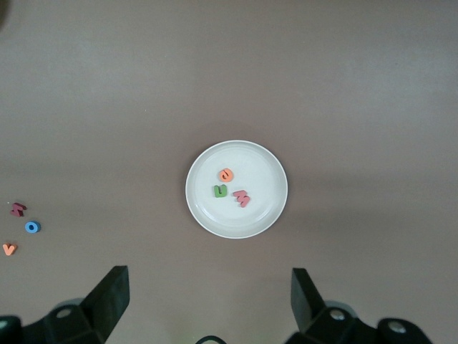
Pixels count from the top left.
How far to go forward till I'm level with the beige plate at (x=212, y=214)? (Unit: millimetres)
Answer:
398 mm ahead.
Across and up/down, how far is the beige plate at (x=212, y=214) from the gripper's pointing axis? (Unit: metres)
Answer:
Move 0.023 m to the left and 0.071 m down.
